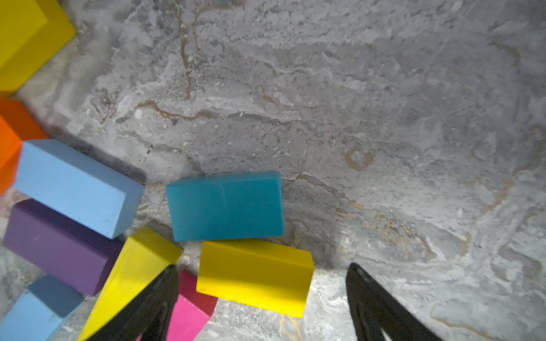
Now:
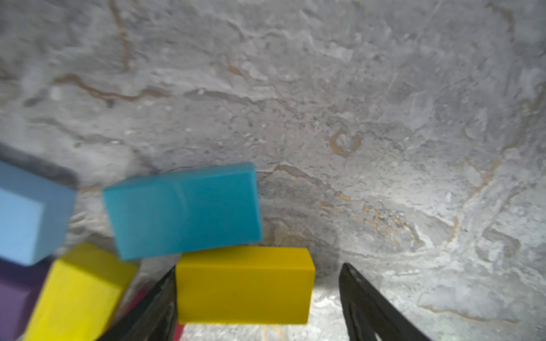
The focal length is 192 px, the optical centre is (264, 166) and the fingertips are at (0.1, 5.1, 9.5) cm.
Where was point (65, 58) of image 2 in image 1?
[147, 89]
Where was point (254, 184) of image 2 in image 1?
[280, 189]
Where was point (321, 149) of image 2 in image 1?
[337, 163]
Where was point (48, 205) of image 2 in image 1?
[127, 195]
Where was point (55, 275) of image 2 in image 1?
[127, 248]
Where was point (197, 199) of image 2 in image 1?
[234, 197]
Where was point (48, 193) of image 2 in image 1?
[127, 186]
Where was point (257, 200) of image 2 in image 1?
[282, 203]
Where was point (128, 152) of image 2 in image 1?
[184, 158]
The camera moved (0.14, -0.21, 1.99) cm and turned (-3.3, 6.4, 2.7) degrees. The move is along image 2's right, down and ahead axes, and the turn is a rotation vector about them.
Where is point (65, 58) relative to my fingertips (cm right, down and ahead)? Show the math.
In image 1: (147, 89)
Lens distortion: small
With the camera's turn undone = (147, 89) rotated by (3.3, -6.4, -2.7) degrees = (107, 76)
Parallax in x = 107 - 65 = 42 px
Pixels from centre = 107 - 264 = -157 px
Depth = (focal length * move right - pixels from centre * move ahead) / parallax = (192 * 0.14 - (-157) * 1.99) / 42 = (26.88 - (-312.43)) / 42 = 339.31 / 42 = 8.1 cm
Right of the camera: about -8.4 cm
Down from the camera: about -4.3 cm
Offset = (right, down, depth) - fingertips = (-8.4, -4.3, 8.1) - (0.1, 5.1, 9.5) = (-8.5, -9.4, -1.4) cm
Is that point where the fingertips would close? no
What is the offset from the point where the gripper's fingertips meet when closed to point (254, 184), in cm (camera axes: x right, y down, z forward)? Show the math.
In image 1: (280, 189)
Lens distortion: small
With the camera's turn undone = (280, 189) rotated by (3.3, -6.4, -2.7) degrees = (259, 178)
Parallax in y = 178 - 184 = -6 px, too small to triangulate
Depth: about 7.9 cm
Right of the camera = (x - centre x) * depth / focal length = (254 - 264) * 7.9 / 192 = -0.4 cm
Down from the camera = (y - centre y) * depth / focal length = (184 - 166) * 7.9 / 192 = 0.7 cm
Offset = (right, down, depth) - fingertips = (-0.4, 0.7, 7.9) - (0.1, 5.1, 9.5) = (-0.5, -4.4, -1.6) cm
Is that point where the fingertips would close? no
